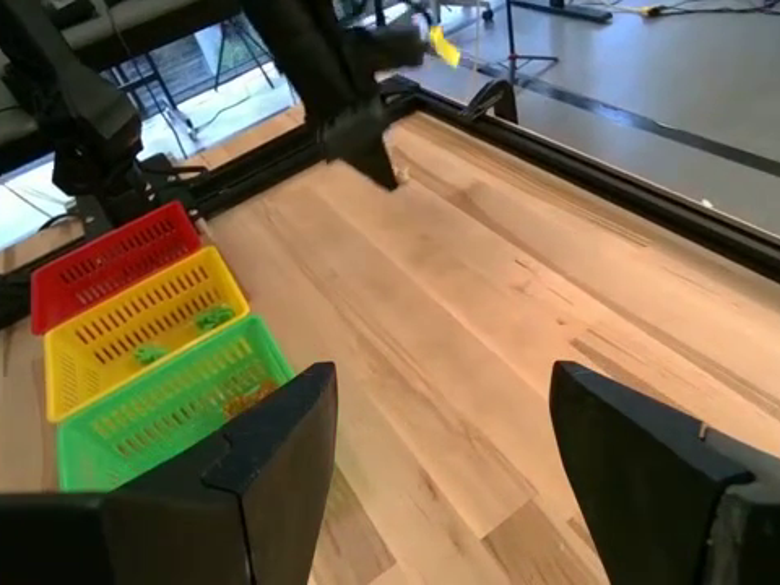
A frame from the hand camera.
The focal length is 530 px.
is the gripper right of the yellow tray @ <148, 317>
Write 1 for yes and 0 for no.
1
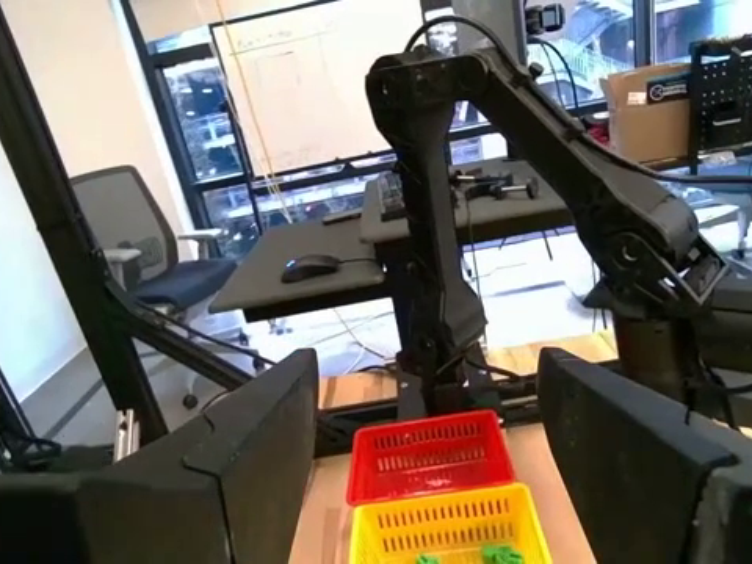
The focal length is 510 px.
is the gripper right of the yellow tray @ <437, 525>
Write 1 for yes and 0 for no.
0
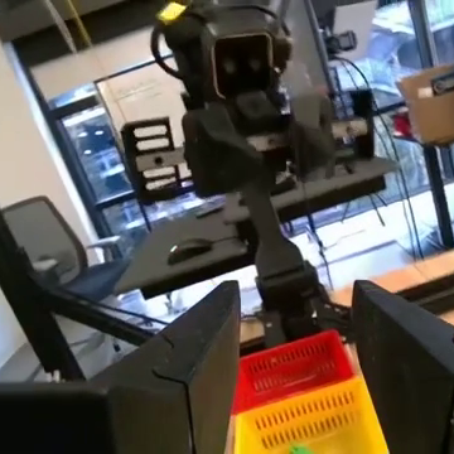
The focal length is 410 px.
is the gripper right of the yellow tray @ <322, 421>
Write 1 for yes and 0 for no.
0
